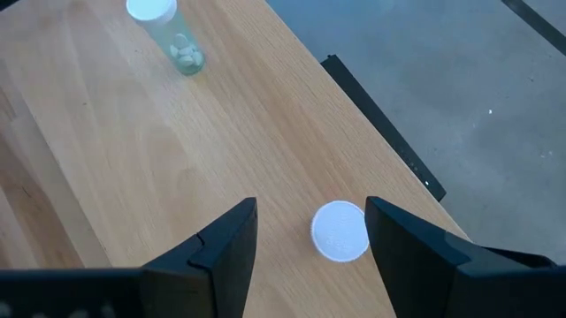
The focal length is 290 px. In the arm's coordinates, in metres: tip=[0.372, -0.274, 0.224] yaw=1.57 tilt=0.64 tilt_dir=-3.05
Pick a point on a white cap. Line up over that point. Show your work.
White cap: at (340, 231)
Going straight down, the gripper lands at: (315, 213)
Gap right in the image ≈ 0.011 m
Gap up in the image ≈ -0.008 m
Image right, in the arm's axes = (cos(yaw), sin(yaw)) = (cos(1.57), sin(1.57)) = (0.001, 1.000)
Image up, in the arm's axes = (-sin(yaw), cos(yaw)) = (-1.000, 0.001)
Move = gap right × image right + gap up × image up = 0.011 × (0.001, 1.000) + (-0.008) × (-1.000, 0.001) = (0.008, 0.011) m
Target = tip + move = (0.372, -0.274) + (0.008, 0.011) = (0.380, -0.263) m
Distance to move = √(0.008² + 0.011²) = 0.014 m
Lined up to begin with (within 0.02 m)? 0.014 < 0.02, so yes
